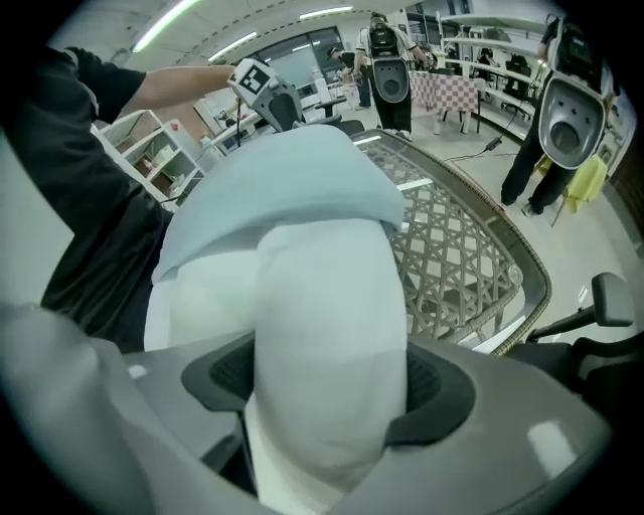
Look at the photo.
- Estimate depth: point (438, 238).
- 20.6 cm.
- How far does the camera sit from point (457, 212)?
- 21.2 cm.
- What depth would a depth sensor at the camera report for point (462, 256)?
- 18.1 cm.
- From where the camera stands, is point (413, 201) or point (411, 291) closer?
- Point (411, 291).
